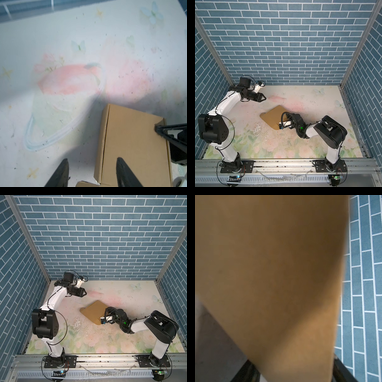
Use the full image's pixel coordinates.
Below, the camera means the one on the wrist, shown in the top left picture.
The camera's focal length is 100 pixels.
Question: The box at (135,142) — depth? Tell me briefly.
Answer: In this image, the depth of the box at (135,142) is roughly 22.7 cm.

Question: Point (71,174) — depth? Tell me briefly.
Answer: In this image, the depth of point (71,174) is roughly 23.0 cm.

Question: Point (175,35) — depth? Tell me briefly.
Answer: In this image, the depth of point (175,35) is roughly 46.0 cm.

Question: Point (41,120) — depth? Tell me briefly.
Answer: In this image, the depth of point (41,120) is roughly 23.6 cm.

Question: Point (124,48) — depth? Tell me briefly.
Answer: In this image, the depth of point (124,48) is roughly 35.8 cm.

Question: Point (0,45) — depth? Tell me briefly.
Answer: In this image, the depth of point (0,45) is roughly 24.5 cm.

